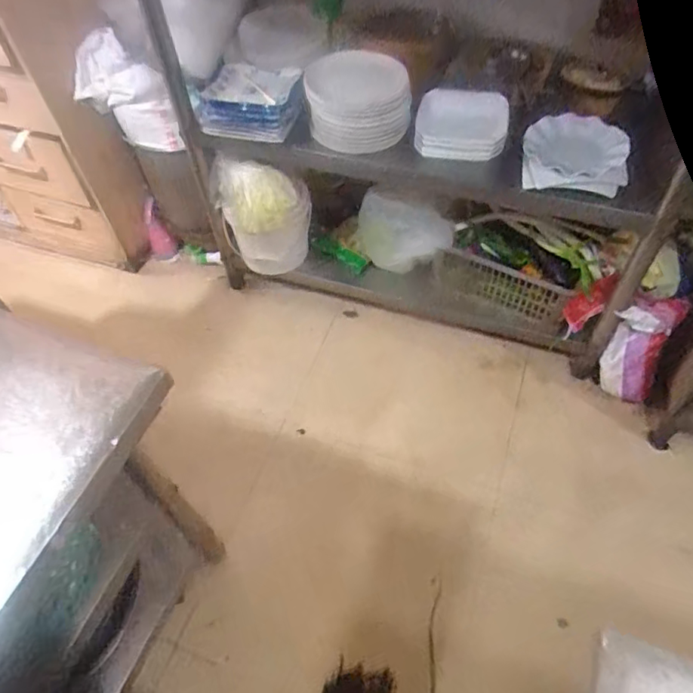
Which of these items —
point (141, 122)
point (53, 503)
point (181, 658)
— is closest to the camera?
point (53, 503)

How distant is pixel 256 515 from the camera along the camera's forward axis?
57.37 inches

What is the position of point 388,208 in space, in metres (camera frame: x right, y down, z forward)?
(0.117, -0.385, 1.537)

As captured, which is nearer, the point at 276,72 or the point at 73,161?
the point at 276,72

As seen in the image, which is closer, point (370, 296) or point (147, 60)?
point (147, 60)

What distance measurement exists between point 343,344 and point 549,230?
67.6 centimetres

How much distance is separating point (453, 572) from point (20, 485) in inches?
41.22

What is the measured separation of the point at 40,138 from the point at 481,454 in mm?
1469

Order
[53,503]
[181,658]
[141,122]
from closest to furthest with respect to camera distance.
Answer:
[53,503], [181,658], [141,122]

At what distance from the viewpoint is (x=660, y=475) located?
1445mm

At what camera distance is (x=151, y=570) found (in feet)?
3.656

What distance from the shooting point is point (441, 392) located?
1.636 metres

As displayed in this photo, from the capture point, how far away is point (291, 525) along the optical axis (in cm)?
145.6

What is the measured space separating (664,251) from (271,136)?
96.8 centimetres

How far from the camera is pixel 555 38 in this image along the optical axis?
53.36 inches

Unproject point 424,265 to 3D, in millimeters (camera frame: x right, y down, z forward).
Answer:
(230, -239, 1620)

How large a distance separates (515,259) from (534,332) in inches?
8.46

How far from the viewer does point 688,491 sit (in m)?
1.415

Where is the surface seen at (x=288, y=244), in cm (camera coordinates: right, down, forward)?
(-17.0, -30.2, 162.2)

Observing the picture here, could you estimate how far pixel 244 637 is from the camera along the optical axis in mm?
1284

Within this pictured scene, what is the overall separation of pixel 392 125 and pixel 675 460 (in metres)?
1.126

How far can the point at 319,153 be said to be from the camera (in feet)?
4.647

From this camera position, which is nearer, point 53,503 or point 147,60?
point 53,503
